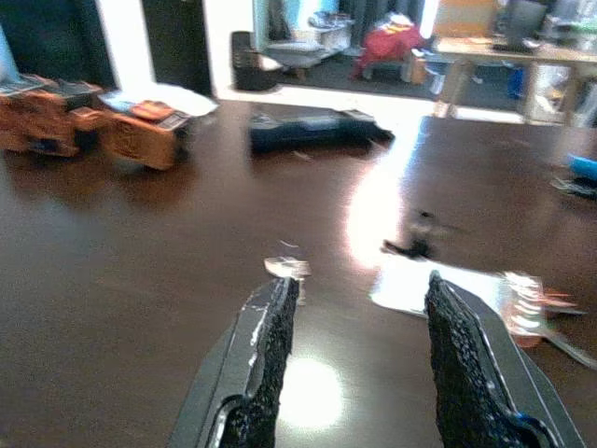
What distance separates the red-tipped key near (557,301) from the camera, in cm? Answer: 27.3 cm
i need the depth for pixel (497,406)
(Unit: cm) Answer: 6.7 cm
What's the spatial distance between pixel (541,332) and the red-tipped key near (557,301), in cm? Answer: 3.9 cm
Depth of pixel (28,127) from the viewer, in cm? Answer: 49.0 cm
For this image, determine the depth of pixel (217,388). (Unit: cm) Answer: 7.0 cm
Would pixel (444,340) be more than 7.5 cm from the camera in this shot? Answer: Yes
